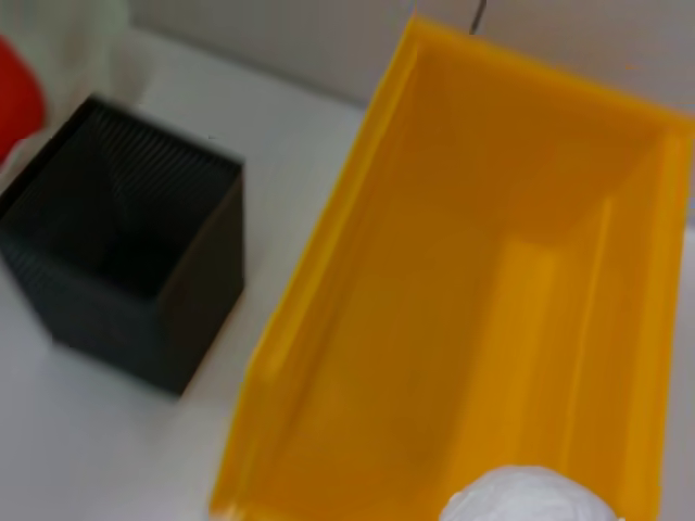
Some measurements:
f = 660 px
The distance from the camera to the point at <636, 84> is 0.368 metres.
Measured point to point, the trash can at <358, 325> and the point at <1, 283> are 0.188 metres apart.
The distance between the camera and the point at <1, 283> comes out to 0.346 metres.
